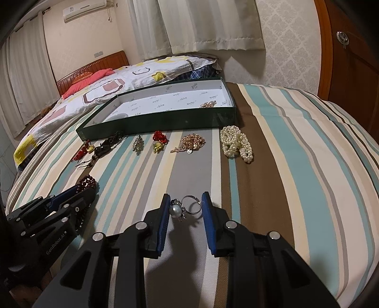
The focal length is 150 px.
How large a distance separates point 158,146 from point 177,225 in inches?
4.60

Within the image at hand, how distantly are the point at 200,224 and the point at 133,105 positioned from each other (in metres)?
0.365

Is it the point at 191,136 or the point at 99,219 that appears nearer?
the point at 99,219

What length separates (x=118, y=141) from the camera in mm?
241

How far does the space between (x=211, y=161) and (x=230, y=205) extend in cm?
6.3

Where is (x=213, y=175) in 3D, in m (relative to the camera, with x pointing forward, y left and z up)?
(0.155, -0.031, -0.014)

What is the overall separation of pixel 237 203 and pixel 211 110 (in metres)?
0.135

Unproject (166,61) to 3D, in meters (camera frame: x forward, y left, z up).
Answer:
(0.856, 0.132, 0.718)

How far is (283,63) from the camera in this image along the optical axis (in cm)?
51.3

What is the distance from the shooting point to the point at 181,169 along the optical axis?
0.170 metres

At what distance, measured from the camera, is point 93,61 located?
5.732ft

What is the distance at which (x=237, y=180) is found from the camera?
0.145 metres

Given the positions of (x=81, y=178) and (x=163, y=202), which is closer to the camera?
(x=163, y=202)

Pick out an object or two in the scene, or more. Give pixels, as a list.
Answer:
- pearl ring (183, 207)

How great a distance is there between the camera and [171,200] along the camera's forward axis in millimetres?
142

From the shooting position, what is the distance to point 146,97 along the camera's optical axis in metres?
0.400

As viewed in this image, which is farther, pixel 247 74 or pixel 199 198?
pixel 247 74

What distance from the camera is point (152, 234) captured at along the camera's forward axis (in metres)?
0.072
